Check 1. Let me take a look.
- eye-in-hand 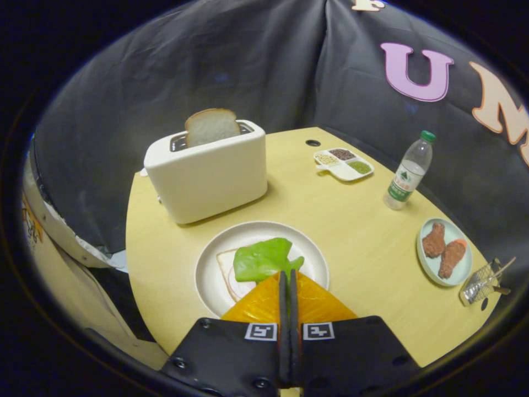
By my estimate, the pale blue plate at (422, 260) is 0.23m from the camera.
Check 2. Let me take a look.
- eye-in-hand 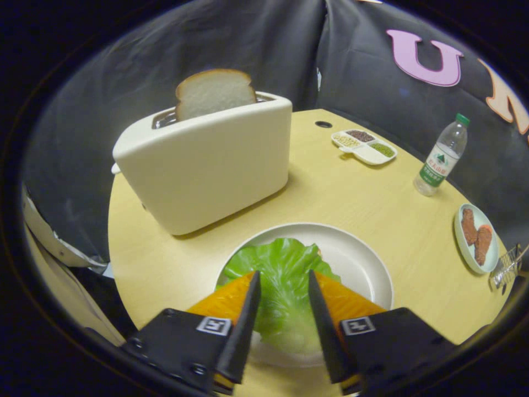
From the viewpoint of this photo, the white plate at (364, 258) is 0.18m away.
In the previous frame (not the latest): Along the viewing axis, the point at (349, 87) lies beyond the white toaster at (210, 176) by 0.26m.
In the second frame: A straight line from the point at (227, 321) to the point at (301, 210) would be 0.24m long.
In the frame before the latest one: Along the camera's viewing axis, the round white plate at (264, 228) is 0.31m out.
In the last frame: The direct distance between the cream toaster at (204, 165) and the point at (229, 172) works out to 0.04m.
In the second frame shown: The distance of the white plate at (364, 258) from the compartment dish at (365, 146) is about 0.34m.
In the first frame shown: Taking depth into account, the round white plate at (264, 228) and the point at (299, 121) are 0.75m apart.
